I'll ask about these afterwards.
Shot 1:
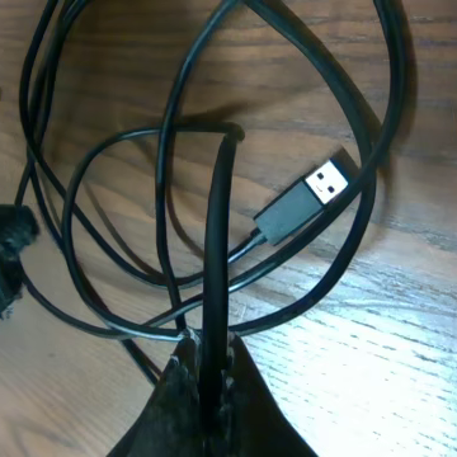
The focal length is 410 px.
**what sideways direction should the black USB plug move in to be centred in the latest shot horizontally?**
Left

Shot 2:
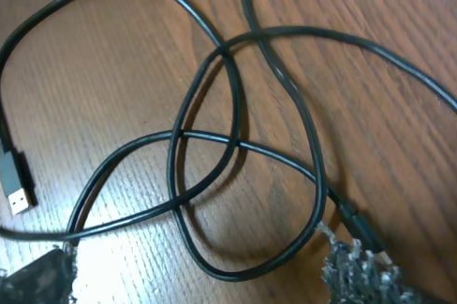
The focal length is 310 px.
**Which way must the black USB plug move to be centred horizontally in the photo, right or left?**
Right

